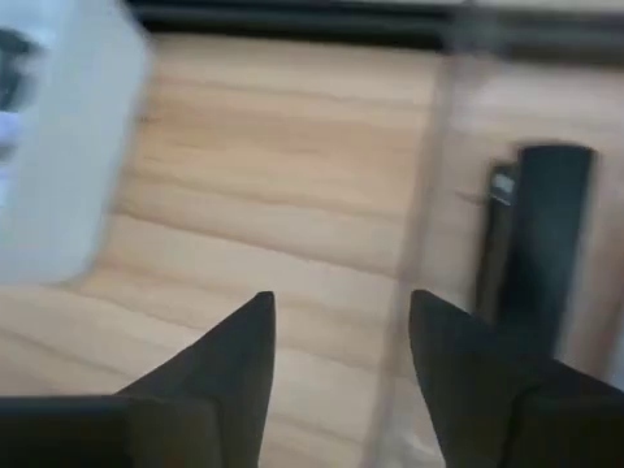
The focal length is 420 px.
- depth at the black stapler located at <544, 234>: 16.7 centimeters
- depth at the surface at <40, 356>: 26.7 centimeters
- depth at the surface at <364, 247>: 23.5 centimeters
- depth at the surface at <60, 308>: 27.1 centimeters
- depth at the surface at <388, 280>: 23.0 centimeters
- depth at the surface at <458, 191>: 22.9 centimeters
